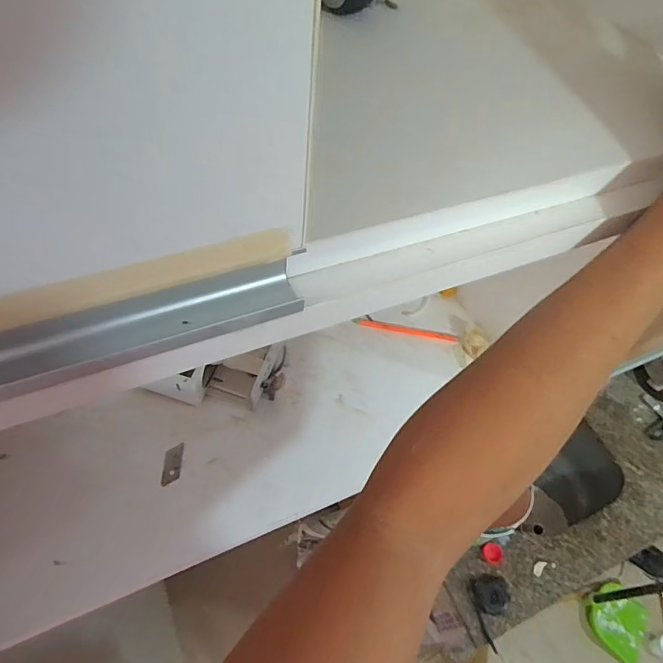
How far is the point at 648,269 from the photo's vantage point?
0.762 feet

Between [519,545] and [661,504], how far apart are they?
0.416m

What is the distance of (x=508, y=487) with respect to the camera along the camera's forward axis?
0.272 metres

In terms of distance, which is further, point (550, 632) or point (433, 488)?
point (550, 632)

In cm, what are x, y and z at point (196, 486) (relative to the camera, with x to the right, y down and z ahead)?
(-14.3, 16.4, 48.9)

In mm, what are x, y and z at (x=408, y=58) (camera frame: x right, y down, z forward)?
(50, -180, 304)

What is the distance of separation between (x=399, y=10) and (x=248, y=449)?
1.420ft

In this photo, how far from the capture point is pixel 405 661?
0.243m

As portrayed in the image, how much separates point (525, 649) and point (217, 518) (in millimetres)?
1956

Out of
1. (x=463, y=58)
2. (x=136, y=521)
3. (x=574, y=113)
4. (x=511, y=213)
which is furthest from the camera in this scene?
(x=136, y=521)

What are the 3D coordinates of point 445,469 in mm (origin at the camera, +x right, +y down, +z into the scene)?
(65, 79, 263)

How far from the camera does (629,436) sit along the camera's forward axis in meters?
1.290

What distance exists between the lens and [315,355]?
589 mm

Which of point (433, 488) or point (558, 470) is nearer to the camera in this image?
point (433, 488)

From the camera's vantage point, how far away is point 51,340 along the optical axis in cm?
17.1

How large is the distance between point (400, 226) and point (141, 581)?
1.372 feet

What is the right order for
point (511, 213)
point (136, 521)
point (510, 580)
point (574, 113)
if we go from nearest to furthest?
point (511, 213) → point (574, 113) → point (136, 521) → point (510, 580)

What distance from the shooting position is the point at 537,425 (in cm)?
25.8

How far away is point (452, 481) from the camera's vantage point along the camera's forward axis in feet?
0.873

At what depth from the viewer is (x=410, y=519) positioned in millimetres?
268

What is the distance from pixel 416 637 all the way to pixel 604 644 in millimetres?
2153

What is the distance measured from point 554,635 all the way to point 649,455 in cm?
103.3
